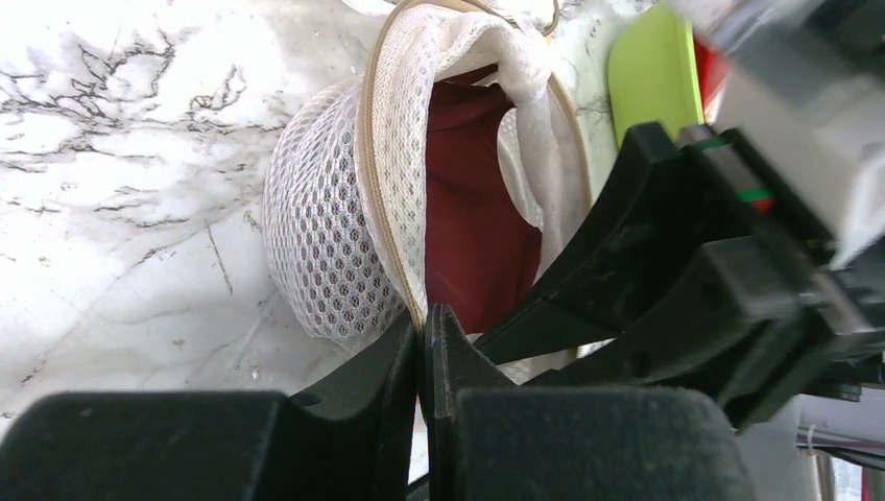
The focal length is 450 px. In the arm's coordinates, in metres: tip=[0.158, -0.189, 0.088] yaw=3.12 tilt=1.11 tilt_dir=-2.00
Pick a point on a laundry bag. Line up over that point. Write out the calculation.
Laundry bag: at (325, 252)
Spot straight below the gripper: (321, 307)
Gap right in the image ≈ -0.029 m
Gap up in the image ≈ 0.019 m
Image right, in the arm's axes = (cos(yaw), sin(yaw)) = (cos(3.12), sin(3.12)) = (-1.000, 0.022)
Image up, in the arm's axes = (-sin(yaw), cos(yaw)) = (-0.022, -1.000)
Move = gap right · image right + gap up · image up = -0.029 · (-1.000, 0.022) + 0.019 · (-0.022, -1.000) = (0.029, -0.020) m
Target = tip + move = (0.158, -0.189) + (0.029, -0.020) = (0.187, -0.209) m
Distance to move = √(0.029² + (-0.020)²) = 0.035 m
Lined up before moving (within 0.02 m)? 0.035 ≥ 0.02, so no
